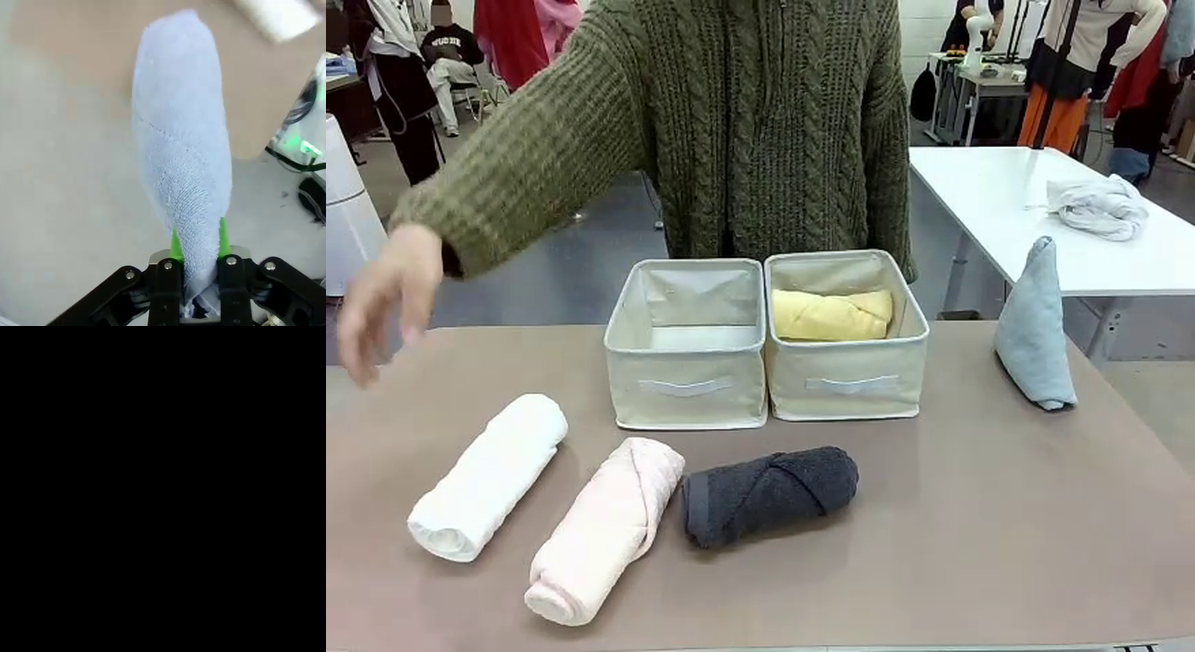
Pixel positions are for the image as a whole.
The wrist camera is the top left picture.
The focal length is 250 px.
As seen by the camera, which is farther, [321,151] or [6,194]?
[6,194]

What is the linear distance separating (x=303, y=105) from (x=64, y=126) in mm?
1197

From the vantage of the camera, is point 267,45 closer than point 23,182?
Yes

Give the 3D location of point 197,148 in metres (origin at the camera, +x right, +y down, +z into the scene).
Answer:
(0.020, -0.008, 0.140)

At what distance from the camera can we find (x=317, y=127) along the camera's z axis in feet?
1.769

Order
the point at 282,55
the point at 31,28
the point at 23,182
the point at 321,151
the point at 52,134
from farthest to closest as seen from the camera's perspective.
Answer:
the point at 23,182, the point at 52,134, the point at 321,151, the point at 282,55, the point at 31,28

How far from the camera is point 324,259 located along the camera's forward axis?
1.923 m

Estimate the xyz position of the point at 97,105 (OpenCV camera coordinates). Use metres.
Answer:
(-0.357, -0.311, 1.282)

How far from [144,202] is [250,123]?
1.152 meters

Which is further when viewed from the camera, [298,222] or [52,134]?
[298,222]

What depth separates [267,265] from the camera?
0.099 meters

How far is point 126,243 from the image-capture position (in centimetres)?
167.0

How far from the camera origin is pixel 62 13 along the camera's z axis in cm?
36.7

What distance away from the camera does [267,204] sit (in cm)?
161.3

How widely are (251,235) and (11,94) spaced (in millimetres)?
1880

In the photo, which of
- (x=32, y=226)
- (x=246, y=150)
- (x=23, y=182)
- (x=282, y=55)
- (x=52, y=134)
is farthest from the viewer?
(x=32, y=226)

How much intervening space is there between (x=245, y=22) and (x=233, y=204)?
1.351 metres

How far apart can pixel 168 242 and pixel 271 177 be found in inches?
33.14

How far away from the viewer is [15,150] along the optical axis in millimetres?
1356

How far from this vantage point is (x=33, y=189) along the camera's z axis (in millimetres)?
1468

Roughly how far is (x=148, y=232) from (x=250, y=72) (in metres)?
1.396

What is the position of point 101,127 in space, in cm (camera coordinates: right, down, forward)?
(-34.2, -19.8, 133.2)

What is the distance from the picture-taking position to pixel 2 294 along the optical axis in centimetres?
199.6
